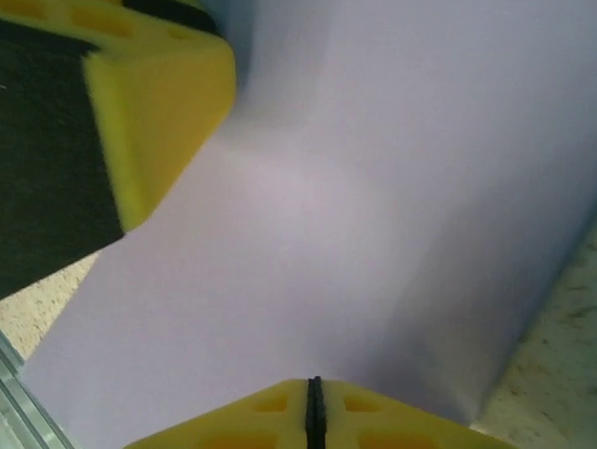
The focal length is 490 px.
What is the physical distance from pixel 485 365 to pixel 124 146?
75 mm

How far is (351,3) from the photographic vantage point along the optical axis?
0.090 metres

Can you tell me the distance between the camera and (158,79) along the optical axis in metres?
0.081

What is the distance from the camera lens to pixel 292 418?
73mm

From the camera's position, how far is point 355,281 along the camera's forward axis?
105 millimetres

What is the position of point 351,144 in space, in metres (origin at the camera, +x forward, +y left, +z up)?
(0.097, -0.011, 0.016)

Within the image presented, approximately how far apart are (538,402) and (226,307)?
0.082m

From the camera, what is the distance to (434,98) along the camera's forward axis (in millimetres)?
84

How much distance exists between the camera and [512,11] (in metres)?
0.072

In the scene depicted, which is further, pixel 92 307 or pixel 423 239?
pixel 92 307

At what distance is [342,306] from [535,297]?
4.2 cm

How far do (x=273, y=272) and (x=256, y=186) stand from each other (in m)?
0.022

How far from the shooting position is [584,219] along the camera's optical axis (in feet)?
0.238

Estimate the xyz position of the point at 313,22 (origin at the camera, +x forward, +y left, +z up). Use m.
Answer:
(0.096, -0.003, 0.040)

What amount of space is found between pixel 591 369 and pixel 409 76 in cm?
5.8

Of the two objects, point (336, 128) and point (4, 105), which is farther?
point (336, 128)

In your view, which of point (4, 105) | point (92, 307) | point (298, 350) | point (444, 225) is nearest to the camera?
point (4, 105)

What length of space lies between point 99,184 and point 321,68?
0.048 metres

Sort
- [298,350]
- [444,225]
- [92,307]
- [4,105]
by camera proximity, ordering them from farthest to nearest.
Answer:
1. [92,307]
2. [298,350]
3. [444,225]
4. [4,105]

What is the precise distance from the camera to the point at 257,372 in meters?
0.132

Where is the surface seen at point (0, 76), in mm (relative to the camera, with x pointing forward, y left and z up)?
(65, 40, 20)

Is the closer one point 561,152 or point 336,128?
point 561,152

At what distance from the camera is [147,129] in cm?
8.3
